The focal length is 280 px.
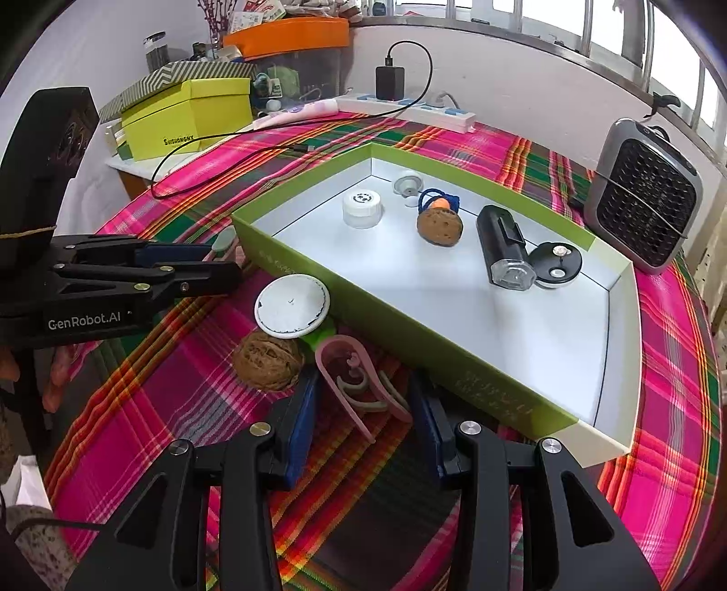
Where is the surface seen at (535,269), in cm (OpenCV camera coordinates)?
(11.2, -2.3, 15.4)

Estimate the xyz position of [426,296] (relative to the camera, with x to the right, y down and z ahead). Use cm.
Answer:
(3.7, -0.5, 15.7)

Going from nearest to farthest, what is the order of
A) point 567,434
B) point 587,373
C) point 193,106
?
point 567,434 → point 587,373 → point 193,106

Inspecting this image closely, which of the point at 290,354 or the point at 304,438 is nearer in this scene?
the point at 304,438

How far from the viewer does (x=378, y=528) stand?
8.7 centimetres

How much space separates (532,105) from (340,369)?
59.1 cm

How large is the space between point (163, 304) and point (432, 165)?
8.19 inches

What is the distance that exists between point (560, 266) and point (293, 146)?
11.78 inches

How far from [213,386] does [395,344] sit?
94 mm

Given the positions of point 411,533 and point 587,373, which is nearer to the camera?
point 411,533

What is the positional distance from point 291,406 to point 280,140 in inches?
14.28

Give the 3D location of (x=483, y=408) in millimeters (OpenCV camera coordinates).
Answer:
(55, 47, 111)

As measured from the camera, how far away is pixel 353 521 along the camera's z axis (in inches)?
3.50

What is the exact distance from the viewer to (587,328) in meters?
0.138

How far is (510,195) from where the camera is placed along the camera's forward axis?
0.175 meters

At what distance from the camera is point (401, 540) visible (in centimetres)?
8.3

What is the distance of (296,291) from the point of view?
122 millimetres

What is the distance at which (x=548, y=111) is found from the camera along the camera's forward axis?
13.79 inches

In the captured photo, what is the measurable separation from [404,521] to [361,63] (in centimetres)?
77.4

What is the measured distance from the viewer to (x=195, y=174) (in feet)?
0.941

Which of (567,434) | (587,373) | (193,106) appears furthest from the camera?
(193,106)

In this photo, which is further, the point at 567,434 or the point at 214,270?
the point at 214,270

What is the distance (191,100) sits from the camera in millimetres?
281
